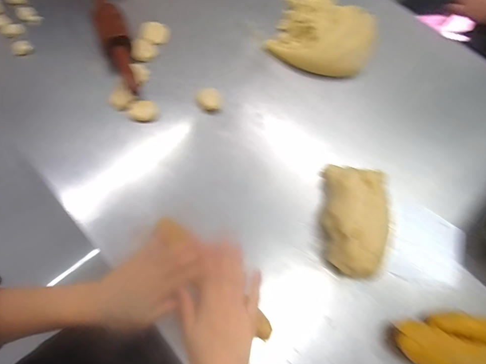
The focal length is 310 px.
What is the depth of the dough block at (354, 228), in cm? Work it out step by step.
Endpoints: (356, 168), (352, 277)
Actual size ≈ 15.8 cm
Size in pixels = √((356 - 352)² + (277 - 168)²) = 109 px
Distance = focal length · actual size / size in pixels = 310 · 15.8 / 109 = 44.9 cm
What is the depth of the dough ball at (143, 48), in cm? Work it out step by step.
Endpoints: (131, 52), (158, 52)
Actual size ≈ 5.2 cm
Size in pixels = 158 - 131 = 27 px
Distance = focal length · actual size / size in pixels = 310 · 5.2 / 27 = 59.7 cm
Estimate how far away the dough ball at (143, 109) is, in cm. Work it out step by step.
Endpoints: (126, 111), (159, 111)
Actual size ≈ 5.5 cm
Size in pixels = 159 - 126 = 33 px
Distance = focal length · actual size / size in pixels = 310 · 5.5 / 33 = 51.7 cm
